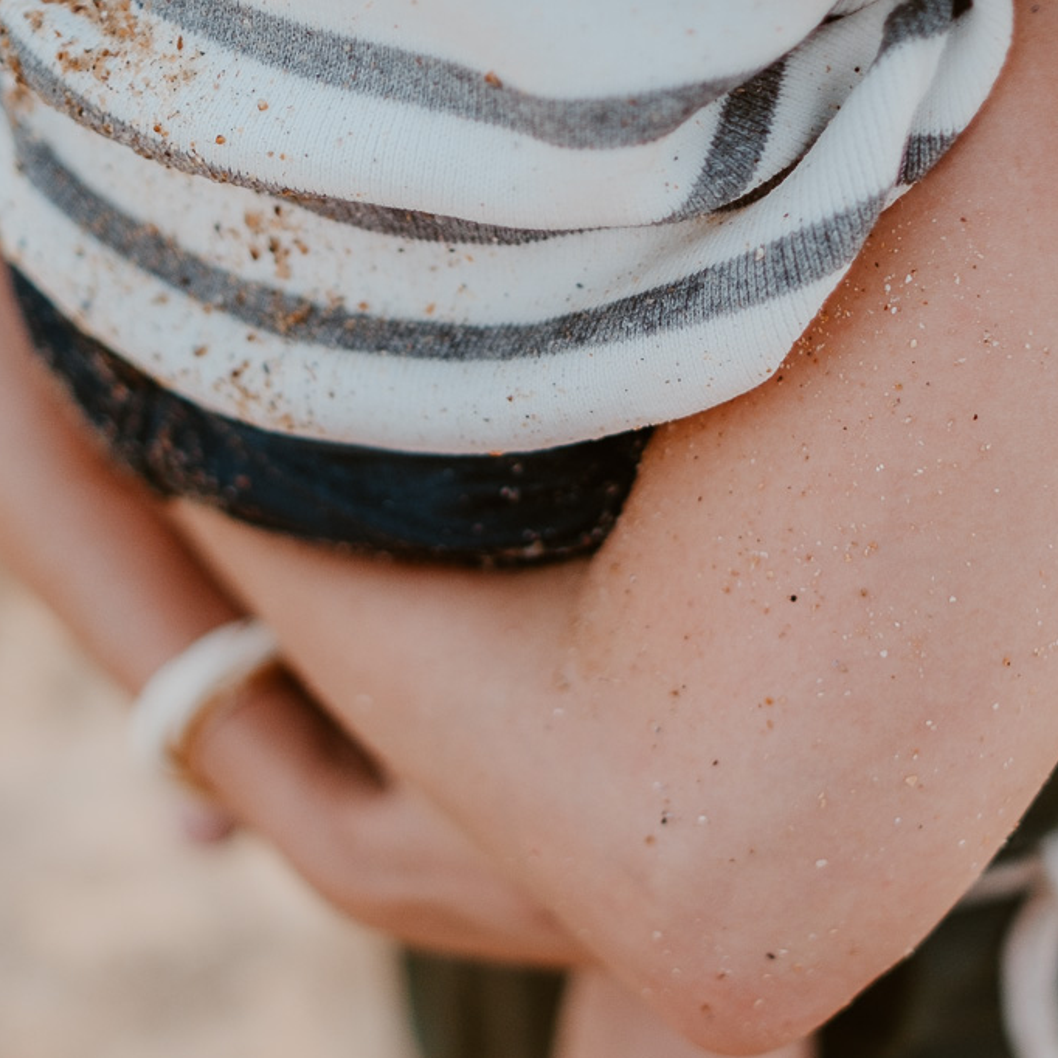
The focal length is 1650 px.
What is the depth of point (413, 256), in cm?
35.6
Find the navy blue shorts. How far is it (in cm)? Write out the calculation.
Location: (342, 475)
Opposite edges: (34, 345), (607, 535)
Size in pixels = √((607 − 34)² + (535 − 345)²) = 604 px
Physical size ≈ 14.4 cm
Distance = focal length × physical size / size in pixels = 1650 × 14.4 / 604 = 39.3 cm
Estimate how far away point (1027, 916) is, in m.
0.518
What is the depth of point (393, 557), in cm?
39.9
